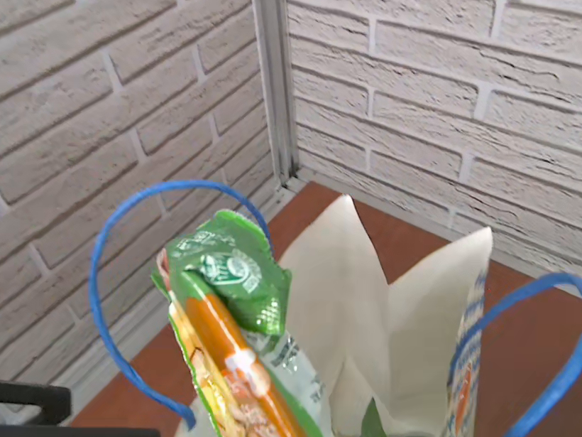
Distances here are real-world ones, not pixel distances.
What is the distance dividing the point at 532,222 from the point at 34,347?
2.014 feet

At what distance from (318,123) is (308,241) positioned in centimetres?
45.3

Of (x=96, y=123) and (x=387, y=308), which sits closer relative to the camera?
(x=387, y=308)

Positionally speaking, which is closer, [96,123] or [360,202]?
[96,123]

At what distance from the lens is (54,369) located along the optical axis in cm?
58.6

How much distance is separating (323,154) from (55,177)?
0.403 metres

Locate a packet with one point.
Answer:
(233, 370)

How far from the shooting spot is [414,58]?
1.916 ft

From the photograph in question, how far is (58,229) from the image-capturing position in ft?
1.738

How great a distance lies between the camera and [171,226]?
2.230 ft

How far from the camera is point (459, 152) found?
2.000ft

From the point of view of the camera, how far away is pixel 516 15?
19.02 inches

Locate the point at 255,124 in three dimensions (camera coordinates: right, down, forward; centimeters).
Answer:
(-5.4, -13.4, 74.0)

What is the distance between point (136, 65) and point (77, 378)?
0.361m

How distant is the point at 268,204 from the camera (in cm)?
77.3

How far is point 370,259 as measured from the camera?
327 millimetres

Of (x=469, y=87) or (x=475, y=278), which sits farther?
(x=469, y=87)

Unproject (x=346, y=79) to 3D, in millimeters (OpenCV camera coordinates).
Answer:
(78, -181, 668)
